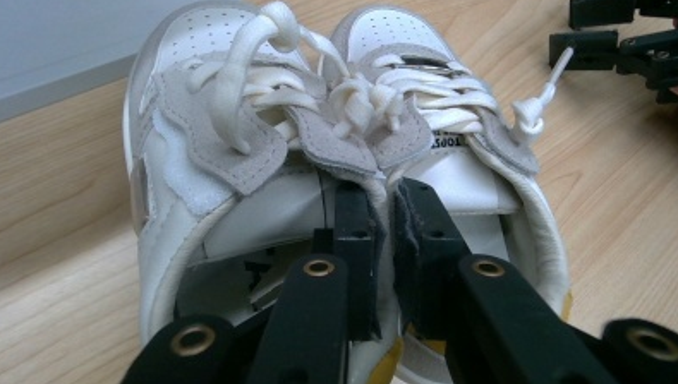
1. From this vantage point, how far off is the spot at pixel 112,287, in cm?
15.5
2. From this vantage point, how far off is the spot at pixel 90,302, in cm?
15.1
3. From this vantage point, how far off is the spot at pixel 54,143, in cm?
17.1
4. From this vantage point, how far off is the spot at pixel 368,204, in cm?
9.0
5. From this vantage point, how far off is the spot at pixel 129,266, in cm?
15.9
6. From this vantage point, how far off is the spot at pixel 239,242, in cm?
8.6
